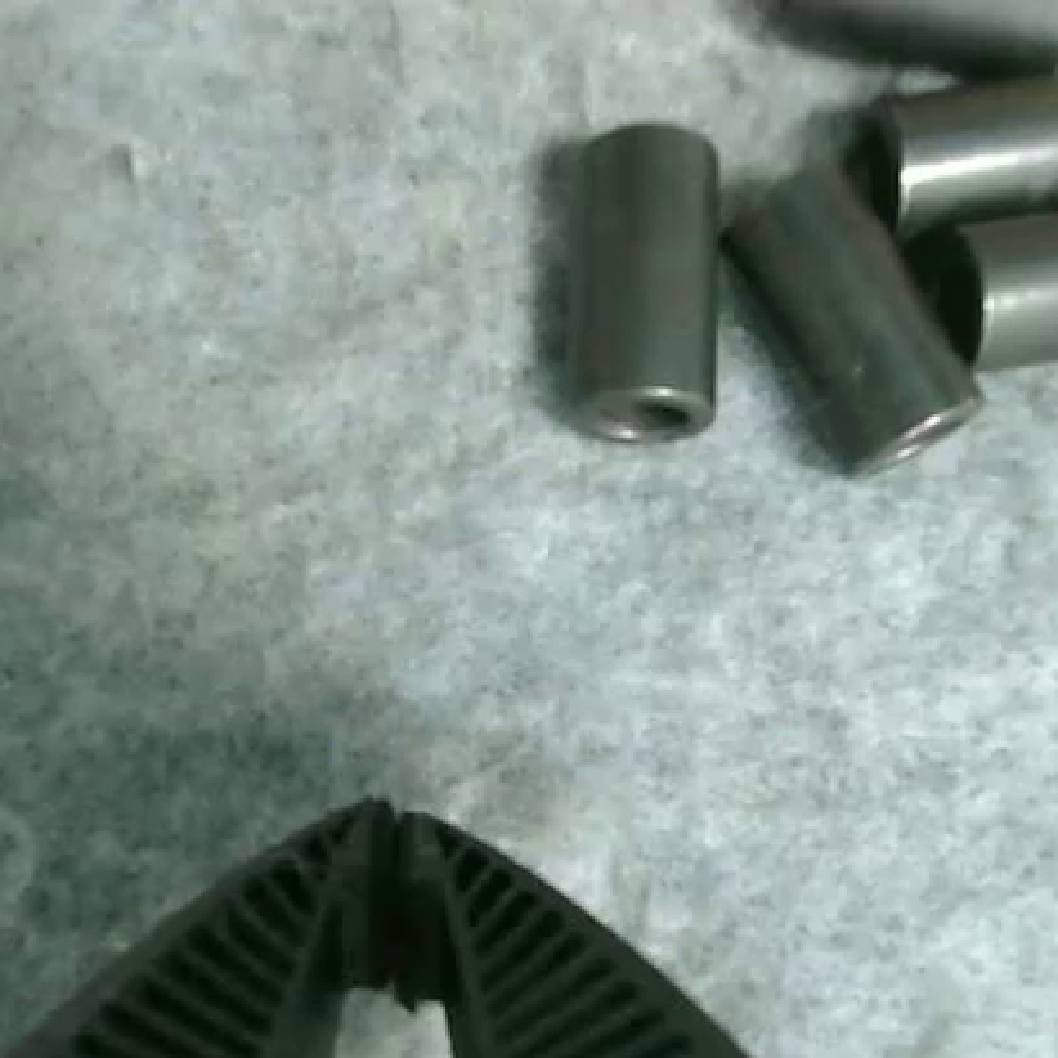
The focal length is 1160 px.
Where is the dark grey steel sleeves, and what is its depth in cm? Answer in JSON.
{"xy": [642, 276], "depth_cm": 13.3}
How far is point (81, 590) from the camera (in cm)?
13.8
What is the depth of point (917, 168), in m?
0.14
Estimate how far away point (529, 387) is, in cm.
14.3
